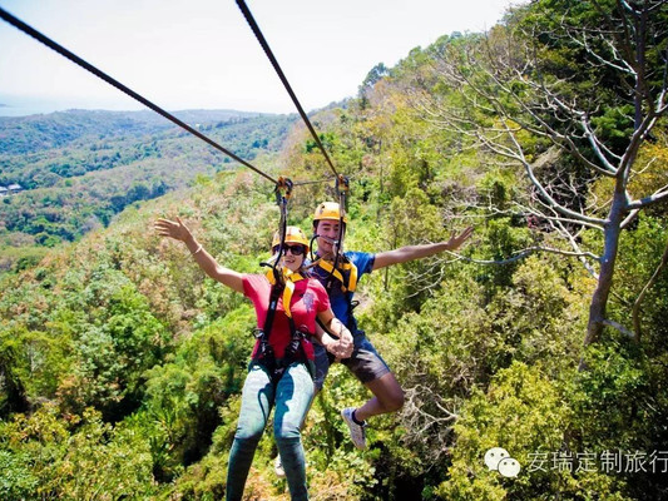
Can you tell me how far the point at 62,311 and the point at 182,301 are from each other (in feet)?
24.8

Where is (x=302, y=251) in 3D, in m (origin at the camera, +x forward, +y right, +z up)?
(4.16, -0.32, -0.01)

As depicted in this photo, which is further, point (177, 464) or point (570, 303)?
point (177, 464)

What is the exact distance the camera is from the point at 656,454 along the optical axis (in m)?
4.94

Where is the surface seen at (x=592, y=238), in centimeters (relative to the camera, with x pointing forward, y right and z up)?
(930, 569, 26)

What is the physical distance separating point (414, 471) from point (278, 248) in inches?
366

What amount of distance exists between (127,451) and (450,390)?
30.5 feet

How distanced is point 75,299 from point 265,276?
92.7 ft

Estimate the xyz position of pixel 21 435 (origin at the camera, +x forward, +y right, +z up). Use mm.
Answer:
(11073, -8540, -5055)

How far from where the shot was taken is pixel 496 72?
7610 millimetres

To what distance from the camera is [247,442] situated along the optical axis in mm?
3004

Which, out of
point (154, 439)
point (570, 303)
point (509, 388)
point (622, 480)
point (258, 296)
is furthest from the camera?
point (154, 439)

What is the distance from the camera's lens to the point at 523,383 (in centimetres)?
679

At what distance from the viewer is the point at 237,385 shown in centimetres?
2003

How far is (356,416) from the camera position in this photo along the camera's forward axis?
4905 millimetres

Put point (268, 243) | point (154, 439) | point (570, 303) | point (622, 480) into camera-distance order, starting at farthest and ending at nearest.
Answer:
point (268, 243), point (154, 439), point (570, 303), point (622, 480)

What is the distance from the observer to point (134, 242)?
1531 inches

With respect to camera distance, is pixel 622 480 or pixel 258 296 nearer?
pixel 258 296

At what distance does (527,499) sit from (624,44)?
615 centimetres

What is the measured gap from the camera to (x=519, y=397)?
696 centimetres

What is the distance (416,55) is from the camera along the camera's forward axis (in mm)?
60031

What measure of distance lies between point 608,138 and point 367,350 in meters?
15.7
